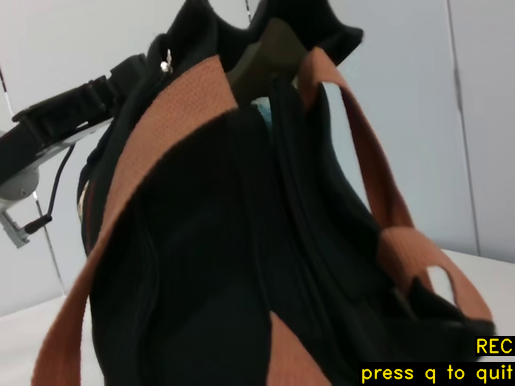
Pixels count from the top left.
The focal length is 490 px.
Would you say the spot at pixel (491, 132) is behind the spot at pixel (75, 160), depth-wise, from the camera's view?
No.
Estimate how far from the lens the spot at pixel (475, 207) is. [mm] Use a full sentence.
Measured from the camera, the spot at pixel (475, 207) is 572 millimetres away.
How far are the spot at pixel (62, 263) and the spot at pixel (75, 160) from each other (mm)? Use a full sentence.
The distance separating the spot at pixel (62, 263) and the spot at pixel (75, 160) is roughly 154 millimetres.
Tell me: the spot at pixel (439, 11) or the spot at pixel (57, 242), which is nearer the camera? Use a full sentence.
Between the spot at pixel (439, 11) and the spot at pixel (57, 242), the one closer to the camera is the spot at pixel (439, 11).
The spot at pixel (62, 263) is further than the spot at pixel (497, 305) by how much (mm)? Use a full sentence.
The additional distance from the camera to the spot at pixel (62, 263), beyond the spot at pixel (497, 305), is 263 millimetres.
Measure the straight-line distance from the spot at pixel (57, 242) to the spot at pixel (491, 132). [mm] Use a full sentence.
The spot at pixel (57, 242) and the spot at pixel (491, 132) sit about 597 millimetres from each other.
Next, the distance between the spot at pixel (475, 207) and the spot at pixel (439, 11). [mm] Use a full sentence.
A string stretched from the spot at pixel (475, 207) to the spot at pixel (439, 11) would measure 224 millimetres.
